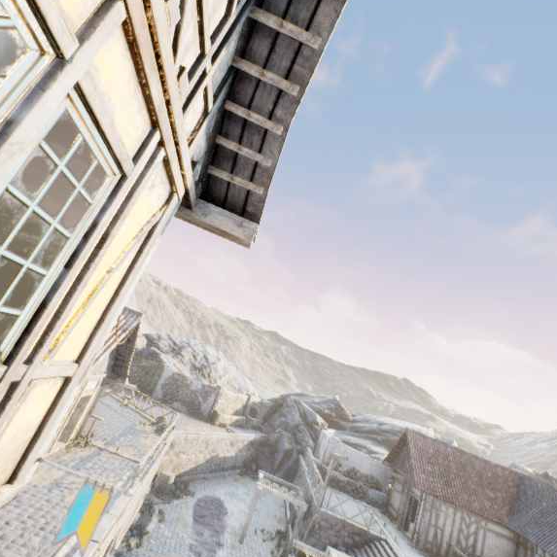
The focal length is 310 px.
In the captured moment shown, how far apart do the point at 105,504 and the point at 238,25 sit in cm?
435

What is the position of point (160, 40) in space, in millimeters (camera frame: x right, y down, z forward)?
(-668, -1347, 1767)

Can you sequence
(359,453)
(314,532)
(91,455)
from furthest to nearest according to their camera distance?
(359,453), (314,532), (91,455)

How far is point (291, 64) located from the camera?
3162 millimetres

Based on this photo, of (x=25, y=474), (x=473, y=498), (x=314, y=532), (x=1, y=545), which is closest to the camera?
(x=25, y=474)

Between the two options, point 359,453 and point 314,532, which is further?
point 359,453

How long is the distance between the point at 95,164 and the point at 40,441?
223 cm

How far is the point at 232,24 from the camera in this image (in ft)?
9.10

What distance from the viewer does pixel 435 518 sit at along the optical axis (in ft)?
59.2

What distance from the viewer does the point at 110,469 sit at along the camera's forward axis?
12436 mm

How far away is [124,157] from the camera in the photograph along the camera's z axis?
2.00 m

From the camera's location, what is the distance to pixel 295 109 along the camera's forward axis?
10.8 feet

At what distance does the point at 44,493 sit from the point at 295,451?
84.8 feet

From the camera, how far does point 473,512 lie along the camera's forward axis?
18054mm

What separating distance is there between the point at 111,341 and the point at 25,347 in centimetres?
1041

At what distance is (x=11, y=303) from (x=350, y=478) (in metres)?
28.5

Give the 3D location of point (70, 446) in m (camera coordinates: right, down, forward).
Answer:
(-8.57, 6.91, 12.61)

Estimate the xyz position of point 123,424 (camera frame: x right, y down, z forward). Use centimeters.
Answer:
(-931, 876, 1848)

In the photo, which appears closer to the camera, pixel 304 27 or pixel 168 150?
pixel 168 150

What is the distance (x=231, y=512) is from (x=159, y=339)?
75.7 ft

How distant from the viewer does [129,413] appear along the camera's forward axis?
21.2 meters

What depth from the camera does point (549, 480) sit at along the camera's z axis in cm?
3186

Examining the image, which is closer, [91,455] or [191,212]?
[191,212]
